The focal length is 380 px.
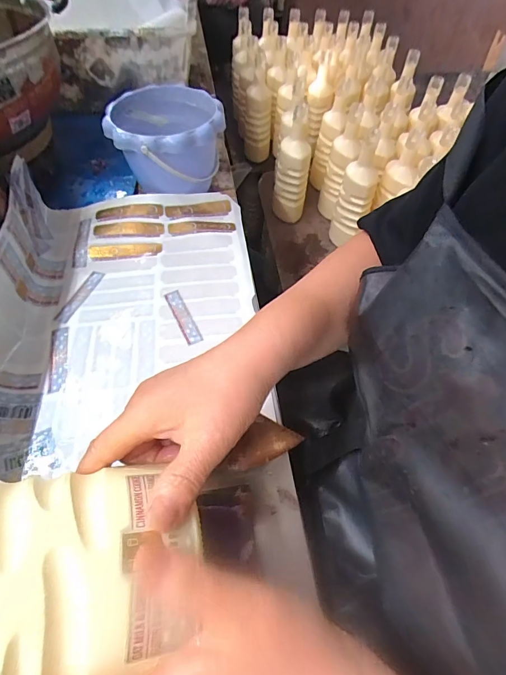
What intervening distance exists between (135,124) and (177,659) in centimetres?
58.1

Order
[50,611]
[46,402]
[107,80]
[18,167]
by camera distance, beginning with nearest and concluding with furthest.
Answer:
[50,611] → [46,402] → [18,167] → [107,80]

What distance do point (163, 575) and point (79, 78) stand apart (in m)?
0.76

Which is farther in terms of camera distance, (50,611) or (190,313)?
(190,313)

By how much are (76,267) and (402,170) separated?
673 millimetres

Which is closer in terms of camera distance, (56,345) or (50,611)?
(50,611)

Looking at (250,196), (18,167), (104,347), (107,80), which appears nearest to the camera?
(104,347)

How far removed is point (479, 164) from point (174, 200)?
407mm

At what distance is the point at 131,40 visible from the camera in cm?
57.7

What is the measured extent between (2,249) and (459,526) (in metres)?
0.45

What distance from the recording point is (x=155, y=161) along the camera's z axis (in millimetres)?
465

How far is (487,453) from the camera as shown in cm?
17.4

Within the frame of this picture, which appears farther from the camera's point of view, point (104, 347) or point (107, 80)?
point (107, 80)

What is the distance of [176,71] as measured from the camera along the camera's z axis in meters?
0.62

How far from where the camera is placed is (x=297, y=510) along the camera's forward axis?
1.048 feet

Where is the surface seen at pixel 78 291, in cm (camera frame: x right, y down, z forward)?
(-21.0, -5.6, 45.6)

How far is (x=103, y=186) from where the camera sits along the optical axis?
57.2 centimetres

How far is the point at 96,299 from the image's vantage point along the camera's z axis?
1.470ft

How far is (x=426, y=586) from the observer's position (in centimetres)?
19.5

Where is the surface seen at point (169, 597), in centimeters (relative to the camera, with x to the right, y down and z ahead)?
(-3.7, 11.6, 16.8)

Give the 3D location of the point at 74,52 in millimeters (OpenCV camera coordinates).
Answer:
(-282, -449, 596)

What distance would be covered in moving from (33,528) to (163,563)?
0.07m

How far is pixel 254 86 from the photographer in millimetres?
1002
